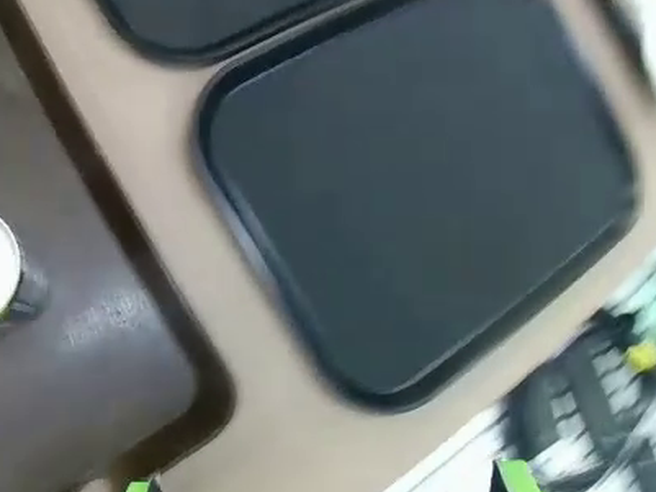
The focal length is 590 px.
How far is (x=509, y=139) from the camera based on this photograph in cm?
45.8

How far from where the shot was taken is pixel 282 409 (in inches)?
14.95

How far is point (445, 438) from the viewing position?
0.42 metres

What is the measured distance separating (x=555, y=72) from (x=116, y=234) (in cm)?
38.4

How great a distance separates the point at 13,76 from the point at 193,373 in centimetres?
23.0

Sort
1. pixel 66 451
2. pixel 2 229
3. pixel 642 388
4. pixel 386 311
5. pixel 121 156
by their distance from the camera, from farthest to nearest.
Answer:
pixel 642 388 > pixel 386 311 > pixel 121 156 > pixel 66 451 > pixel 2 229

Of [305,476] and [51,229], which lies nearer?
[51,229]

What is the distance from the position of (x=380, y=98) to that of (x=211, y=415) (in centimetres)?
25.0

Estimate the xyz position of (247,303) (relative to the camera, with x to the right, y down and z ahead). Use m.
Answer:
(-0.052, 0.037, 0.379)

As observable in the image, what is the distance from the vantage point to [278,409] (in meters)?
0.38

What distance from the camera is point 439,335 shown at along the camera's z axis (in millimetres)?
421

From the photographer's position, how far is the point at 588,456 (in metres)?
0.64

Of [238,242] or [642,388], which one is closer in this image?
[238,242]

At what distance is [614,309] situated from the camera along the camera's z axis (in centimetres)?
66.0

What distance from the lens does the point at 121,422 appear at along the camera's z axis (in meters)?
0.34

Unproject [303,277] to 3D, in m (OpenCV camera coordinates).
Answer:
(-0.016, 0.020, 0.391)

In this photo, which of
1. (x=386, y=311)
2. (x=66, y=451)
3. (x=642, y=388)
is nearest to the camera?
(x=66, y=451)

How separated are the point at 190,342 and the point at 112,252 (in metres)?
0.07

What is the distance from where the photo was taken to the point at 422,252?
423 millimetres

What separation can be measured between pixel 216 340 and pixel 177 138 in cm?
13.4

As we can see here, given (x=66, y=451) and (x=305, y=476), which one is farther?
(x=305, y=476)

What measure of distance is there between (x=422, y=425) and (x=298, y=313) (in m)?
0.13

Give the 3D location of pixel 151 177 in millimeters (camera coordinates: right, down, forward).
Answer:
(-113, -46, 366)
